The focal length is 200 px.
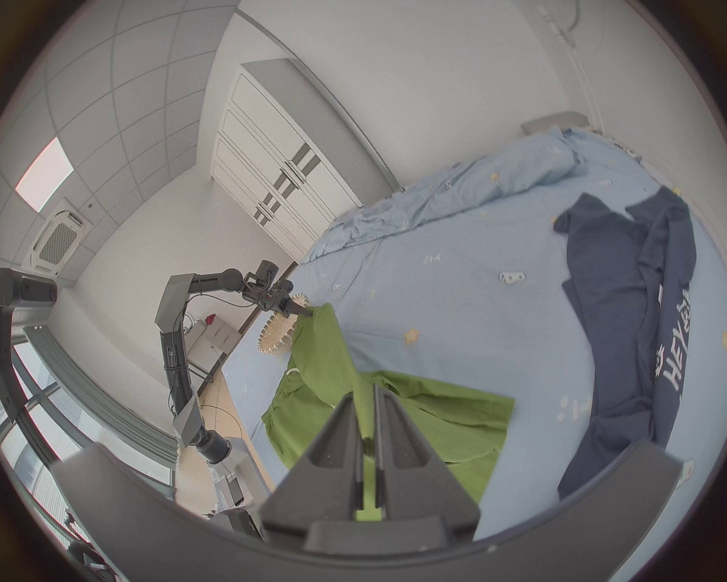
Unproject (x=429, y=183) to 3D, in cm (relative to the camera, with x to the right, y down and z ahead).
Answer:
(29.3, -46.9, 76.5)

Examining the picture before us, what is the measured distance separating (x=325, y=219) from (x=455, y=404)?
1797 millimetres

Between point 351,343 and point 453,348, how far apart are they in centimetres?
26.0

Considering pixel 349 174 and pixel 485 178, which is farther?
pixel 349 174

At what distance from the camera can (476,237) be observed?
461 mm

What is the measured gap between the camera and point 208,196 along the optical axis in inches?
99.96

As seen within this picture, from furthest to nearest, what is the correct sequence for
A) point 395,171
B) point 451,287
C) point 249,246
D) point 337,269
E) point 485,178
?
1. point 249,246
2. point 395,171
3. point 337,269
4. point 485,178
5. point 451,287

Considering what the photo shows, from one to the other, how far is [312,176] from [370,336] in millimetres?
1449

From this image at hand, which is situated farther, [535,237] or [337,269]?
[337,269]

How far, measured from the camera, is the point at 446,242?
1.731ft

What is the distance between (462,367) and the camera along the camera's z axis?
283 mm

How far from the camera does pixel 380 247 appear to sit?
783mm

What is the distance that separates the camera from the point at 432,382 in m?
0.279

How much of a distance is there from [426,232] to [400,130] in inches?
49.80

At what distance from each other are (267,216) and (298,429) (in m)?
2.332

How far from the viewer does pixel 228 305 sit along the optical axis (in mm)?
2907

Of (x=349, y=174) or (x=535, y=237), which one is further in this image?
(x=349, y=174)

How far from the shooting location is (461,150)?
3.902 feet

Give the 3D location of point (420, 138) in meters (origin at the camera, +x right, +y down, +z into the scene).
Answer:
(0.459, -1.201, 1.264)

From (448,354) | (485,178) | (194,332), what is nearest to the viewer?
(448,354)

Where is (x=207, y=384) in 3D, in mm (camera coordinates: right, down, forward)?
(-2673, 1602, 2628)

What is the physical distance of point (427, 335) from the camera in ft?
1.216

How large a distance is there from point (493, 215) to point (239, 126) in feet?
6.594
